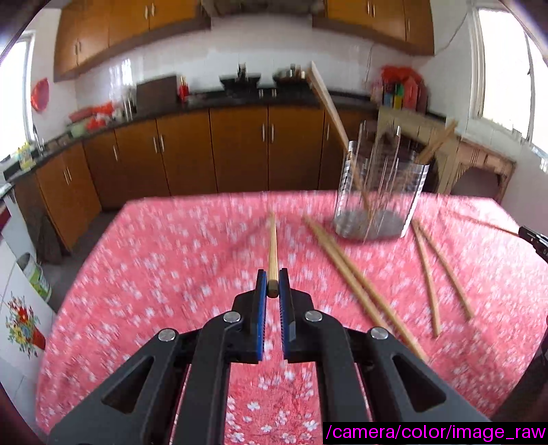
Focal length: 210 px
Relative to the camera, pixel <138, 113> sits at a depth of 137.9 centimeters.
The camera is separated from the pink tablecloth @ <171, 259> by 27.9 centimeters.
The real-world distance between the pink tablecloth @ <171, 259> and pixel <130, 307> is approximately 9.6 centimeters.
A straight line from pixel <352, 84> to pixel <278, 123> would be 102.3 centimeters long.
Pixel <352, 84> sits 158.2 centimeters from the camera.
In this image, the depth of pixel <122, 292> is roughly 22.2 centimeters.
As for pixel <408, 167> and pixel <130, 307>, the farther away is pixel <408, 167>.
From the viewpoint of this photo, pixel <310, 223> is 35.0 centimeters away.
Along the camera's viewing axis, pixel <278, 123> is 126.6 centimeters out.
